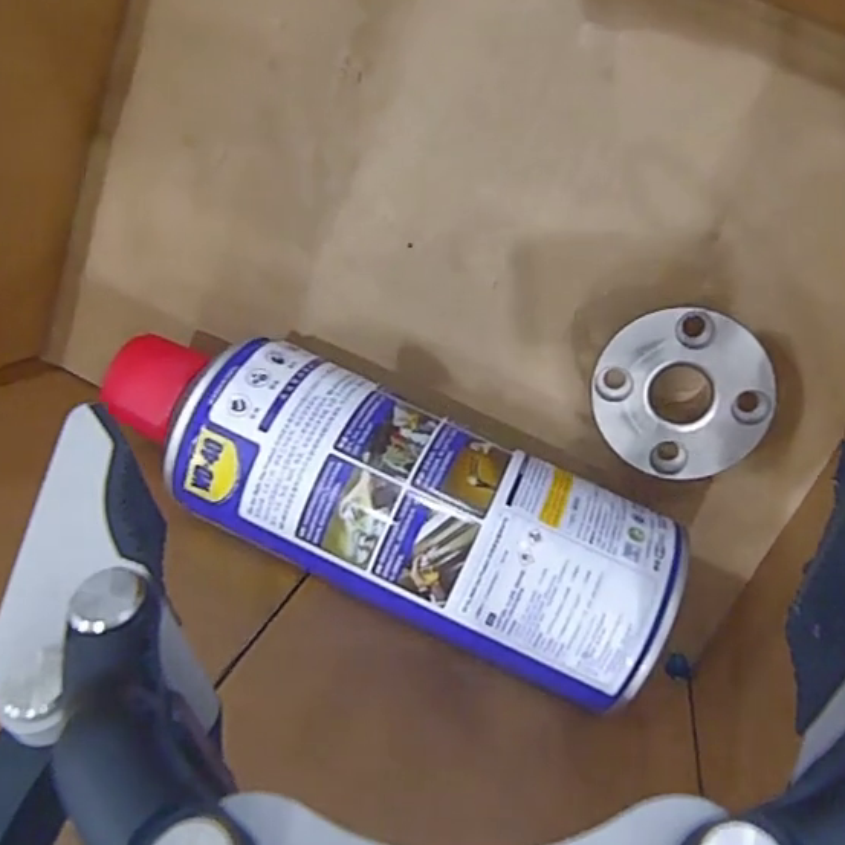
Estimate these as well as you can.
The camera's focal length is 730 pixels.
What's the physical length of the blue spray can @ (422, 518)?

~192 mm

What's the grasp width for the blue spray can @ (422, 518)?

~59 mm

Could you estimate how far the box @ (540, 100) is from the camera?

~236 mm

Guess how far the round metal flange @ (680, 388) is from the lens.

~242 mm

